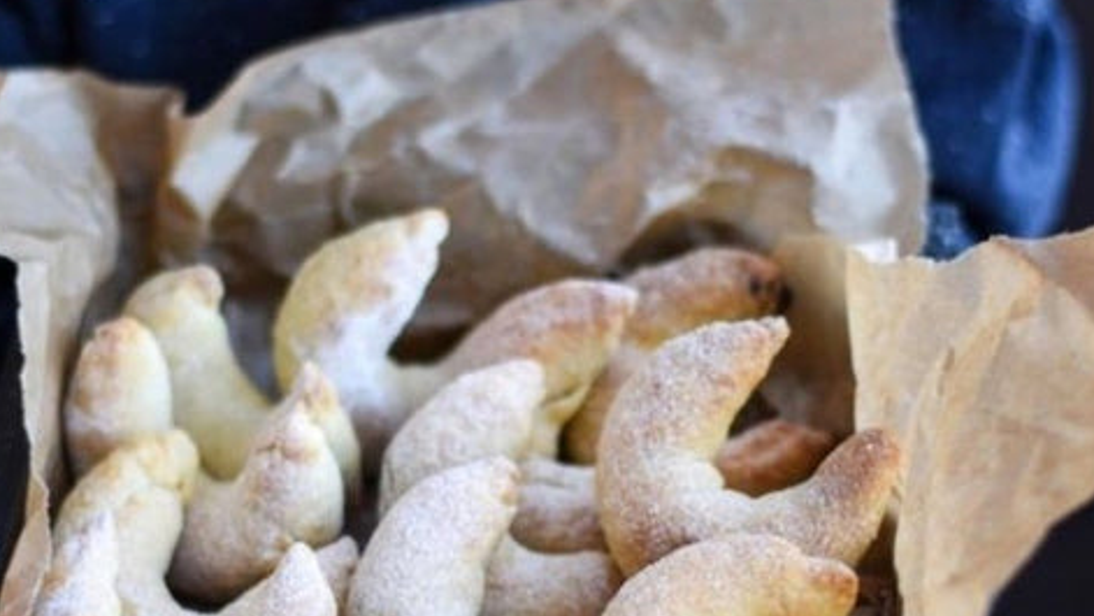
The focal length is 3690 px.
how far is it the point at (x=379, y=108) to the crescent-shaped cookie at (x=688, y=442)
0.189 m
Compare the depth of the point at (x=379, y=108) and the crescent-shaped cookie at (x=688, y=442); which is closer to the camera?
The crescent-shaped cookie at (x=688, y=442)
Straight-line distance, the point at (x=103, y=147) to the point at (x=1090, y=463)?
0.337 m
How far is the point at (x=272, y=493) from me, looking through this camera?
0.897 m
